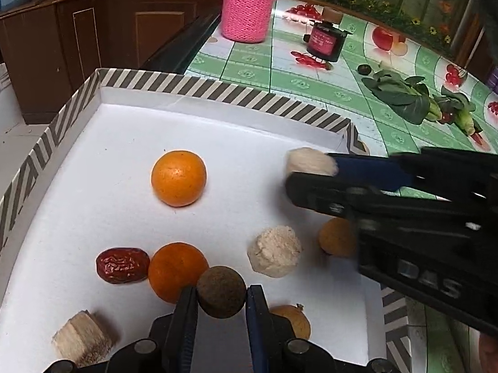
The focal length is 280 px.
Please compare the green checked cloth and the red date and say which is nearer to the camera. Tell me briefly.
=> Pretty sure it's the red date.
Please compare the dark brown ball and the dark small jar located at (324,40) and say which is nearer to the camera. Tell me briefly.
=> Pretty sure it's the dark brown ball.
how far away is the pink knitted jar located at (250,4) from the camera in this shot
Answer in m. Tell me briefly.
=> Depth: 0.312 metres.
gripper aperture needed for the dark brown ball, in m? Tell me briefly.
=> I'd say 0.021 metres.
